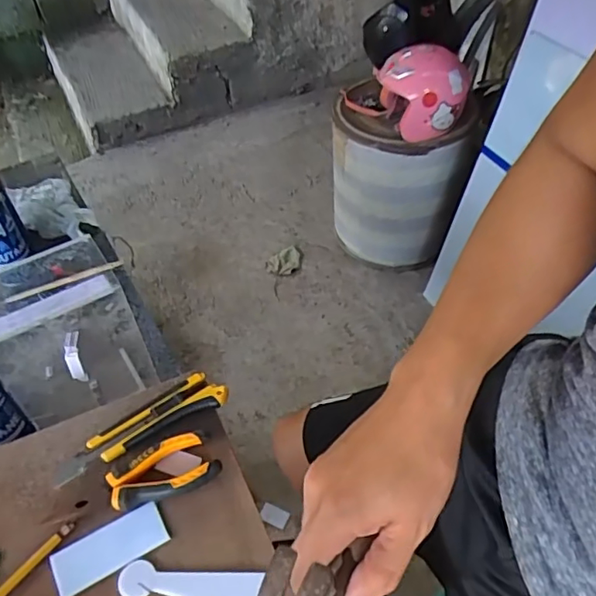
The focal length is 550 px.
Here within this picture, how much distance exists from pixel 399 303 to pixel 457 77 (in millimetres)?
625

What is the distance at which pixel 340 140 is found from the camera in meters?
1.489

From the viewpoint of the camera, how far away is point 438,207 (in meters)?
1.570

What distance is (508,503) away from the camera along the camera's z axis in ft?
1.389

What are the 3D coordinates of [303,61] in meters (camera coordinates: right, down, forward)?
(0.024, -0.990, 2.321)

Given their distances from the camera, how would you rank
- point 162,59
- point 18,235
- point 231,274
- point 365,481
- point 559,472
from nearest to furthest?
point 365,481
point 559,472
point 18,235
point 231,274
point 162,59

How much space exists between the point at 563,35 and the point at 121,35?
6.718 feet

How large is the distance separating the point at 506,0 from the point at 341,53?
0.763m

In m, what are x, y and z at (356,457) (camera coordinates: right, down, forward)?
(0.035, 0.095, 0.332)

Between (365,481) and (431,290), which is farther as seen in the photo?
(431,290)

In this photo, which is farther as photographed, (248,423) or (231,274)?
(231,274)

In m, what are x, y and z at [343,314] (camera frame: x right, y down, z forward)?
(0.132, 0.048, 1.615)

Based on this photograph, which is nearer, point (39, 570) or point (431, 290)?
point (39, 570)

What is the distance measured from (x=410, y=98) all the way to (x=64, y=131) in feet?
5.395

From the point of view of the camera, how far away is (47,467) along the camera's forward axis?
20.30 inches

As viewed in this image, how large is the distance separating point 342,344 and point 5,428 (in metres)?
0.994

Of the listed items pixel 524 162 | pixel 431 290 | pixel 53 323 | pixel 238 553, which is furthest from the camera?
pixel 431 290

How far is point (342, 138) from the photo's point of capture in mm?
1484

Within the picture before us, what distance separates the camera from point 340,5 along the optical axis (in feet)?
7.421

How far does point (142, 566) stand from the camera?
0.453 meters

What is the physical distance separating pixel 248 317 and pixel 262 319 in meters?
0.040

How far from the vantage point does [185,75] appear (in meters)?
2.098

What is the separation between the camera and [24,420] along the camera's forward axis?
27.63 inches
